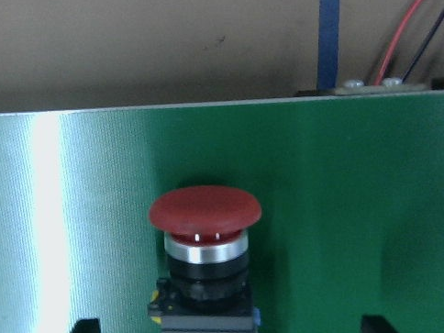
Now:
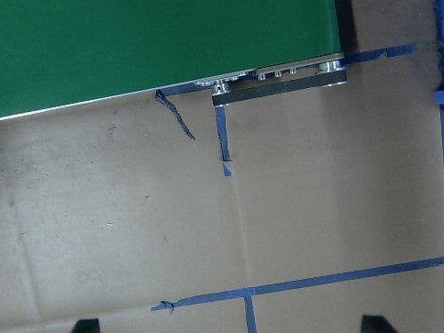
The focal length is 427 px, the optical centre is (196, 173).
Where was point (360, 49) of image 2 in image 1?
out of view
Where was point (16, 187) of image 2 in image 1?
out of view
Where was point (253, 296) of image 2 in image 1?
out of view
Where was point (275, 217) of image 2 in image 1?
out of view
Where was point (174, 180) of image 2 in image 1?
out of view
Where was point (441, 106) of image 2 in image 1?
out of view
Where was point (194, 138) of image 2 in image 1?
out of view
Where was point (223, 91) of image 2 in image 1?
out of view
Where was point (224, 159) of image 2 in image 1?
out of view
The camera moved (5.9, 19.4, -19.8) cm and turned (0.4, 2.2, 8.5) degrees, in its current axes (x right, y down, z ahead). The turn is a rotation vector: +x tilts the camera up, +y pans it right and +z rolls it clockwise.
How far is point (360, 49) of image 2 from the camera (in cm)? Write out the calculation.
In image 1: out of view, so can't triangulate
Depth ≈ 44.6 cm
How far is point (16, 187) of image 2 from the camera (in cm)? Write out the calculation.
In image 1: out of view, so can't triangulate
Depth ≈ 47.4 cm
